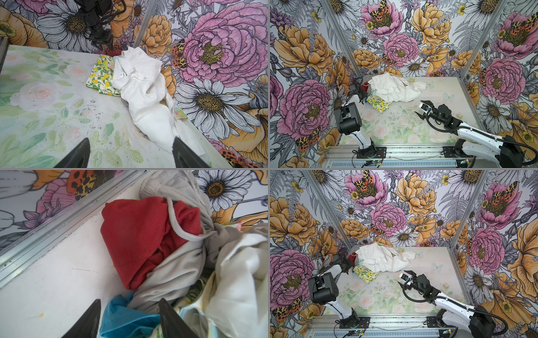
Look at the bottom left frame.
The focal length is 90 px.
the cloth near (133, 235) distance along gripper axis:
0.064 meters
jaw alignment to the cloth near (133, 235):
0.005 meters to the right, 0.047 meters up
